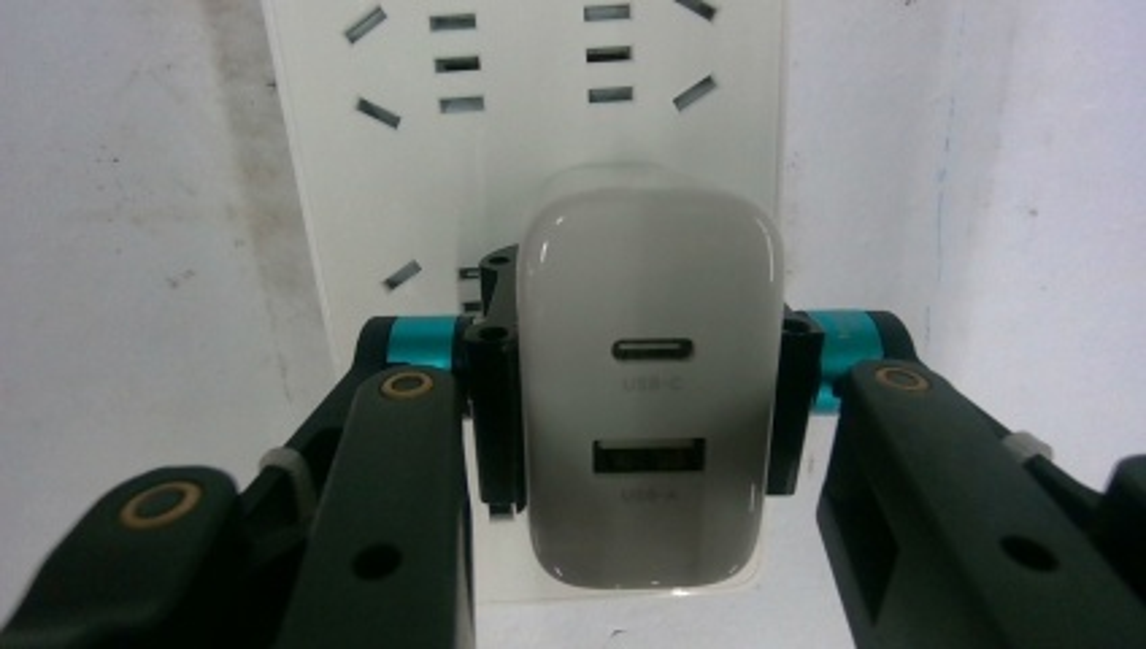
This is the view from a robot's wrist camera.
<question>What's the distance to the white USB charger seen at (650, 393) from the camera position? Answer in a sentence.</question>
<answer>The white USB charger seen at (650, 393) appears at a camera distance of 68 mm.</answer>
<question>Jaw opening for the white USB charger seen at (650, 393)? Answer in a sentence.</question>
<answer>A grasp on the white USB charger seen at (650, 393) requires a jaw opening of about 29 mm.</answer>
